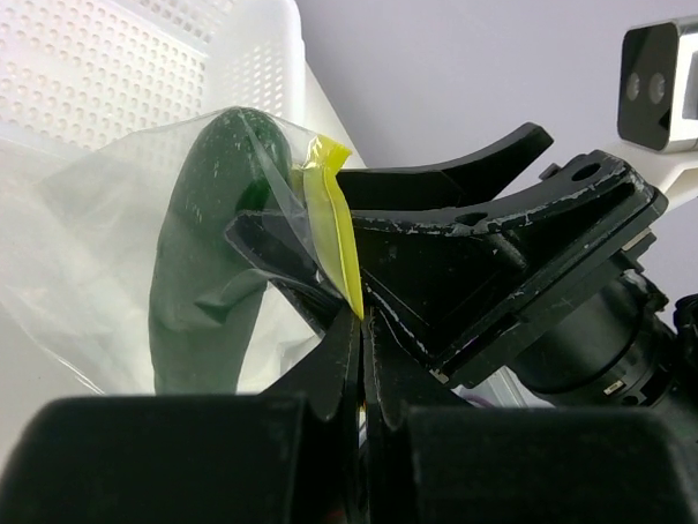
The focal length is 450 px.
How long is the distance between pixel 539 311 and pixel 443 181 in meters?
0.085

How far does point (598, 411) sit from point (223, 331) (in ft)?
0.517

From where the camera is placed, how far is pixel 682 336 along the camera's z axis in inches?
6.36

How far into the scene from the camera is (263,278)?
0.159 metres

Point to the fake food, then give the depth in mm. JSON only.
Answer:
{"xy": [199, 294], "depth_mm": 166}

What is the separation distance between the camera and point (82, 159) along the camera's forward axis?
348mm

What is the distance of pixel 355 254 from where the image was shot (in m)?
0.136

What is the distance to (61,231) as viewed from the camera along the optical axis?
330 millimetres

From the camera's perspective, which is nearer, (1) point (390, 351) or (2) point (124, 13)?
(1) point (390, 351)

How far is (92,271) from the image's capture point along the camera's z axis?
0.338 m

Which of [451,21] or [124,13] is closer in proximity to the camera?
[124,13]

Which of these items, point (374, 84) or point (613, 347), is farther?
point (374, 84)

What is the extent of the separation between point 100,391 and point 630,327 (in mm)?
326

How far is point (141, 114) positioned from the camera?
0.397 metres

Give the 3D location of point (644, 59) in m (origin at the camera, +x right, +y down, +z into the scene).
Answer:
(0.099, -0.068, 0.147)

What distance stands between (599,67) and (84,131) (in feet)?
1.626

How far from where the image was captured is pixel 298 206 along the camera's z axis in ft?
0.482

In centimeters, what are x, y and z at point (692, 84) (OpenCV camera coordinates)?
(10.3, -5.3, 13.0)
